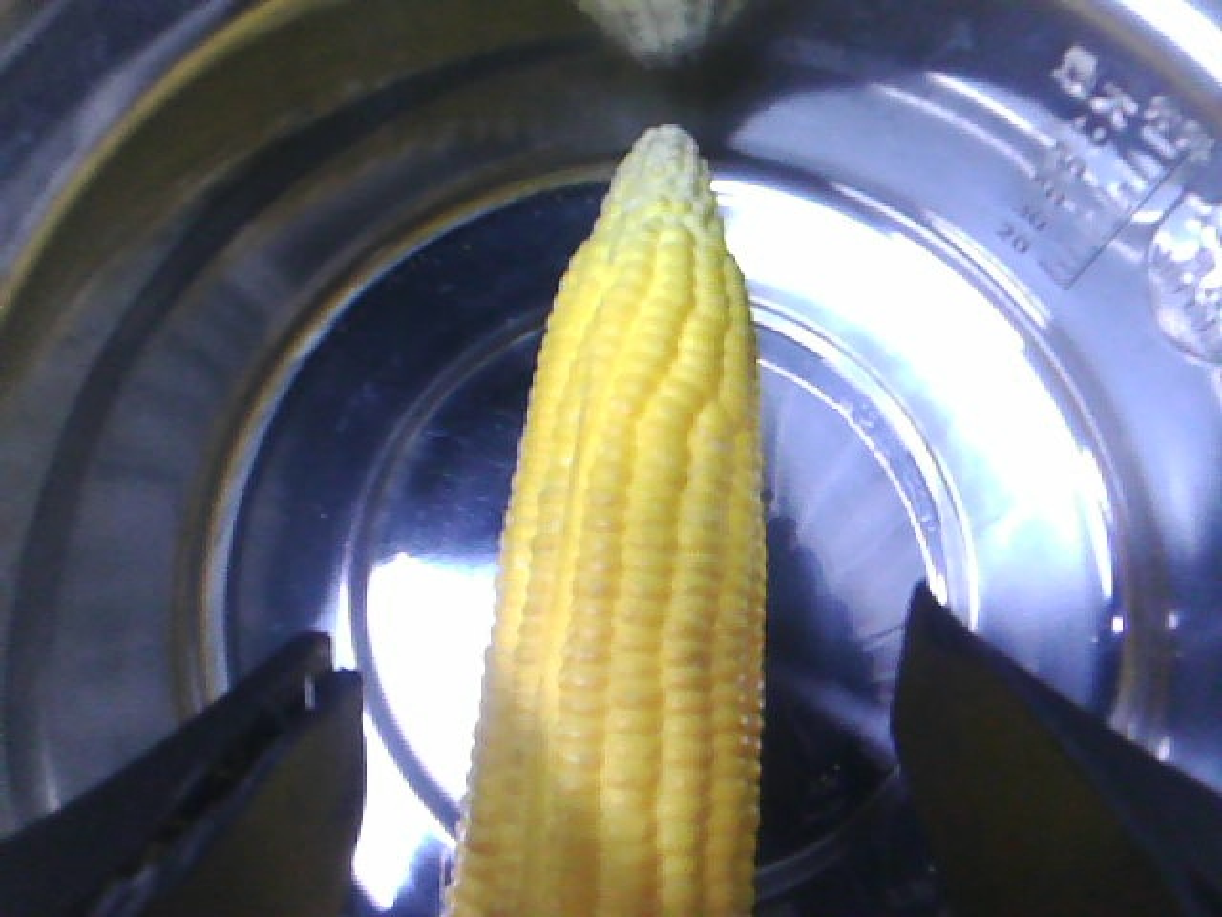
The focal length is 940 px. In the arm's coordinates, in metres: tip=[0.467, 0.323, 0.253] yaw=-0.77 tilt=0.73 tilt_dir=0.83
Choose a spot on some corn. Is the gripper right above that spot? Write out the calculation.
Corn: pixel (631, 593)
Spot straight below the gripper: (633, 714)
Gap right in the picture ≈ 0.000 m
Gap up in the picture ≈ 0.019 m
Picture right, in the arm's axes = (cos(yaw), sin(yaw)) = (cos(-0.77), sin(-0.77)) = (0.718, -0.696)
Picture up, in the arm's axes = (-sin(yaw), cos(yaw)) = (0.696, 0.718)
Move = gap right * picture right + gap up * picture up = 0.000 * (0.718, -0.696) + 0.019 * (0.696, 0.718) = (0.013, 0.014) m
New position = tip + move = (0.467, 0.323) + (0.013, 0.014) = (0.480, 0.337) m
Distance to move = sqrt(0.013^2 + 0.014^2) = 0.019 m
Lined up (within 0.02 m)? 0.019 < 0.02, so yes
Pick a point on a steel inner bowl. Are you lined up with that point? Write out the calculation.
Steel inner bowl: pixel (193, 383)
Spot straight below the gripper: (633, 714)
Gap right in the picture ≈ -0.085 m
Gap up in the picture ≈ 0.064 m
Picture right, in the arm's axes = (cos(yaw), sin(yaw)) = (cos(-0.77), sin(-0.77)) = (0.718, -0.696)
Picture up, in the arm's axes = (-sin(yaw), cos(yaw)) = (0.696, 0.718)
Move = gap right * picture right + gap up * picture up = -0.085 * (0.718, -0.696) + 0.064 * (0.696, 0.718) = (-0.016, 0.105) m
New position = tip + move = (0.467, 0.323) + (-0.016, 0.105) = (0.451, 0.428) m
Distance to move = sqrt((-0.016)^2 + 0.105^2) = 0.106 m
Lined up (within 0.02 m)? 0.106 >= 0.02, so no
